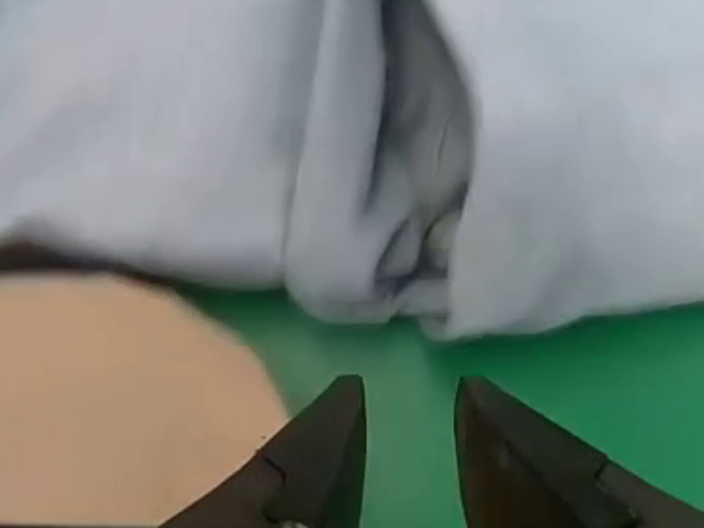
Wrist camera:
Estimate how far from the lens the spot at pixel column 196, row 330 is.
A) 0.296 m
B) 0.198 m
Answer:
B
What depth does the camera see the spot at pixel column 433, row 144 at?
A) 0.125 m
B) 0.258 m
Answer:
B
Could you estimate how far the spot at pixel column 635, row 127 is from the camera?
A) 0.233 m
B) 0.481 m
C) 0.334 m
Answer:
A
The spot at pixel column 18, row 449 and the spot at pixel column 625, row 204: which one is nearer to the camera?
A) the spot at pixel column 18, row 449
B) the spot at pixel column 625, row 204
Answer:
A
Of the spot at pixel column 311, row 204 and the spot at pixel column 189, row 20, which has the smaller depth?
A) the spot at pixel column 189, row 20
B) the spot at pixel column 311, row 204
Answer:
B
